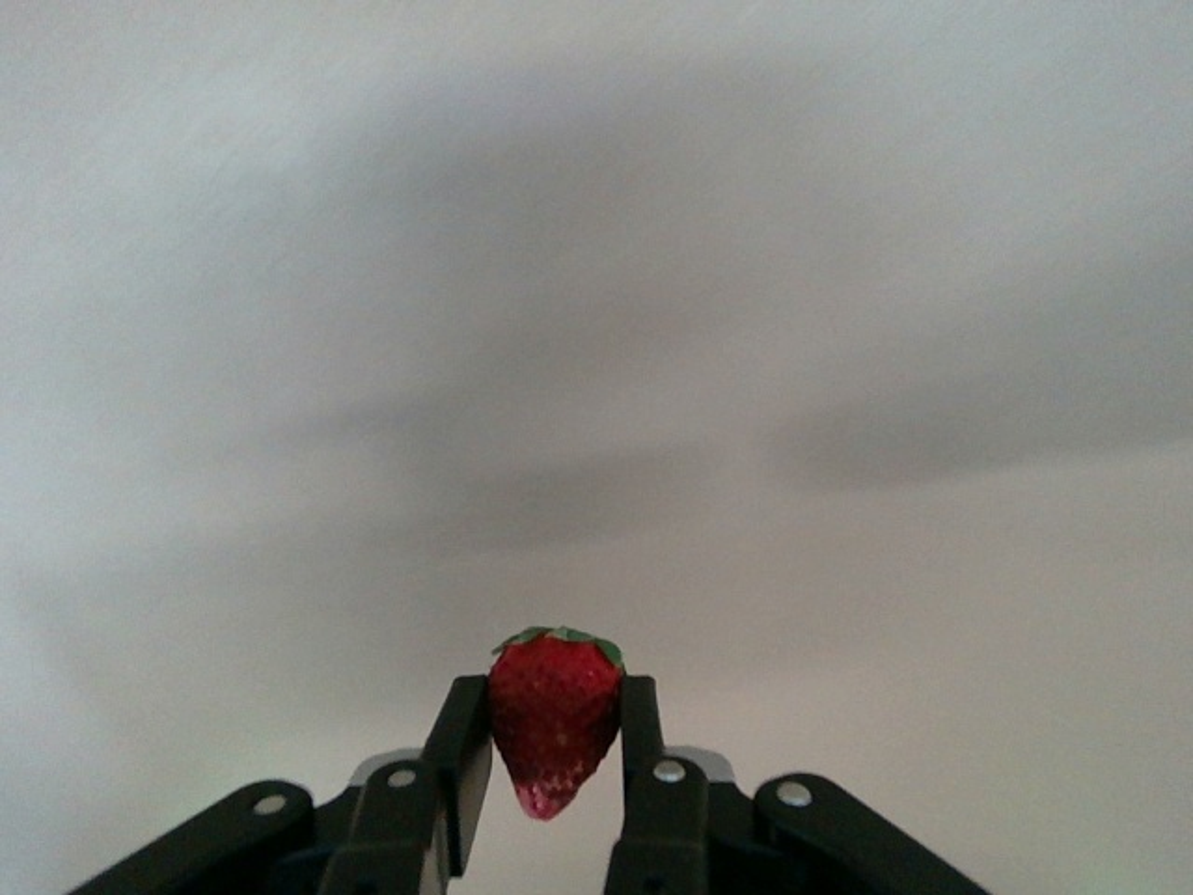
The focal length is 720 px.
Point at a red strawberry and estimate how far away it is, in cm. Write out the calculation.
Location: (552, 675)
Endpoints: (541, 819), (561, 626)
Apparent span = sqrt((561 - 541)^2 + (819 - 626)^2) = 194 px
Real span: about 4.0 cm
Distance = focal length * real span / apparent span = 720 * 4.0 / 194 = 14.8 cm
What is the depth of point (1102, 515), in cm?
23.6
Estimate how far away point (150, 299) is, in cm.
25.5
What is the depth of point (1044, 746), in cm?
29.1
